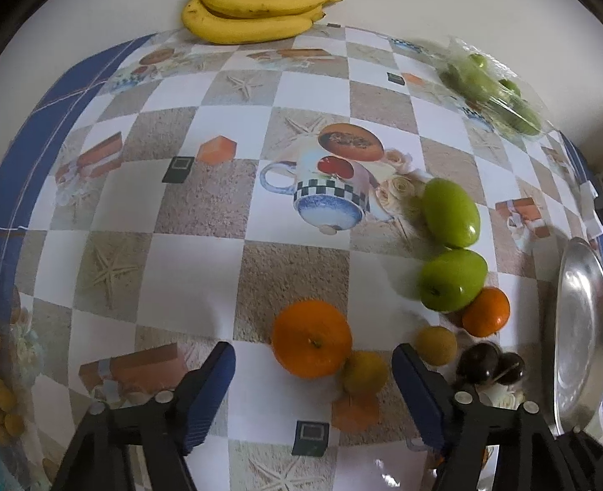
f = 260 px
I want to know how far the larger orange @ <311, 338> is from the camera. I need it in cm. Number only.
11
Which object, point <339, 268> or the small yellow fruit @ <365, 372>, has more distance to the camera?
point <339, 268>
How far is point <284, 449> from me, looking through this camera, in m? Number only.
0.12
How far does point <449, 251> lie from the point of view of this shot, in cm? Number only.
14
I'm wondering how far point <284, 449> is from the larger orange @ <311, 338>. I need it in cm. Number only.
8
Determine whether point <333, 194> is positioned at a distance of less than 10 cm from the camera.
no
